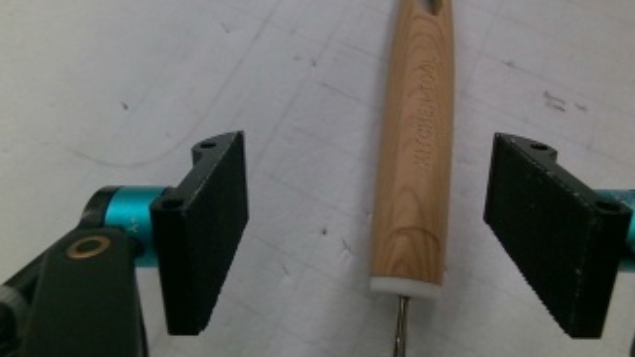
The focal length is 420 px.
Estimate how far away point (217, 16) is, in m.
0.168
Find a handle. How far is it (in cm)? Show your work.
Position in the image: (417, 125)
Endpoints: (383, 127), (451, 131)
Apparent size = sqrt((451 - 383)**2 + (131 - 127)**2) = 68 px
Actual size ~ 2.2 cm
Distance from the camera = focal length * actual size / apparent size = 420 * 2.2 / 68 = 13.6 cm
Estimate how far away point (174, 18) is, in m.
0.168
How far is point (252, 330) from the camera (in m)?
0.128
